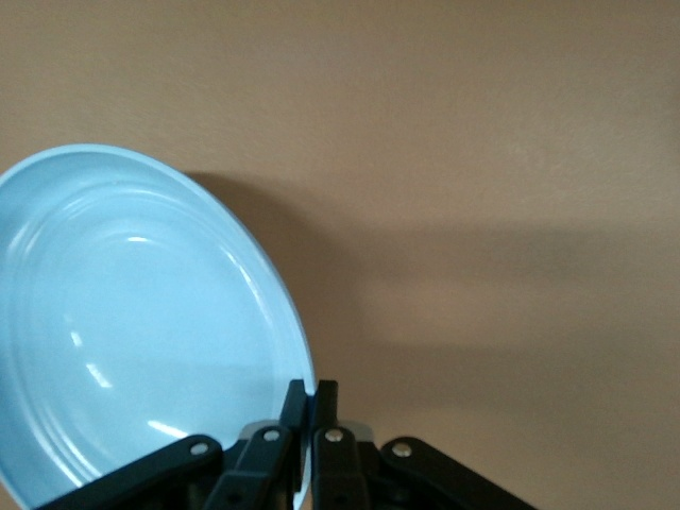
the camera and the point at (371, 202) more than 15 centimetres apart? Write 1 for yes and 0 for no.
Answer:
1
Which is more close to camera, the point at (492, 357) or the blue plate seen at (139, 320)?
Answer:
The nearer one is the blue plate seen at (139, 320).
